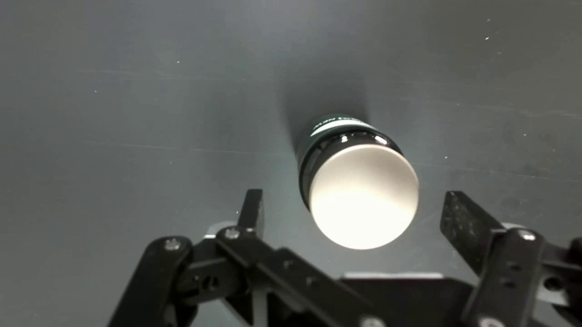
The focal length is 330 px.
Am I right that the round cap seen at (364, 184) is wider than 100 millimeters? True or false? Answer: false
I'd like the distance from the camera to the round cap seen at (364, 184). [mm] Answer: approx. 164 millimeters
